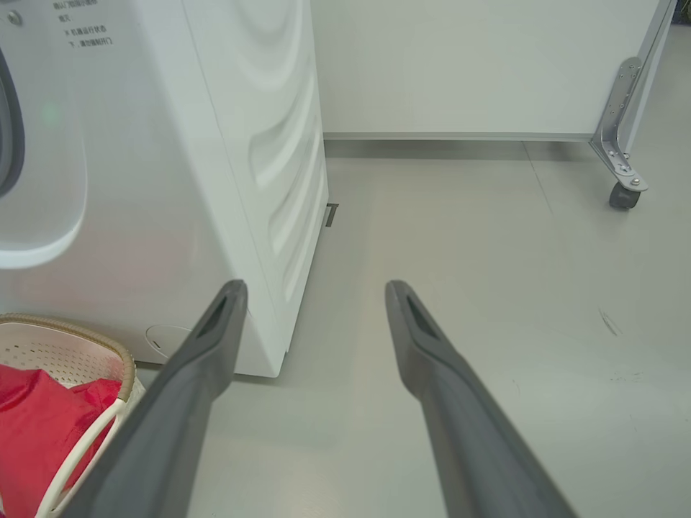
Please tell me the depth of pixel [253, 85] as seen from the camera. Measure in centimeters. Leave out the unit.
33.8
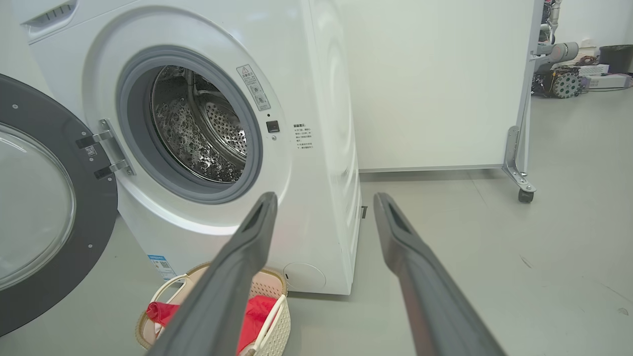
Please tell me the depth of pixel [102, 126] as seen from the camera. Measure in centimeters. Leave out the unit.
51.1
